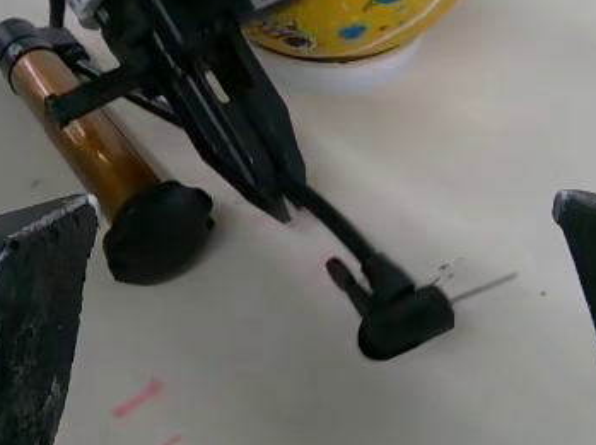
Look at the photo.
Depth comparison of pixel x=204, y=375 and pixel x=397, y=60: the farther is pixel x=397, y=60.
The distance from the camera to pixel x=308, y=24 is 11.7 in.
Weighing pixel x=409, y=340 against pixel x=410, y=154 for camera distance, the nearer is pixel x=409, y=340.
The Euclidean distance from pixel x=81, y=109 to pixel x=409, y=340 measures 5.7 in.
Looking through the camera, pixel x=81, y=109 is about 9.6 in away.
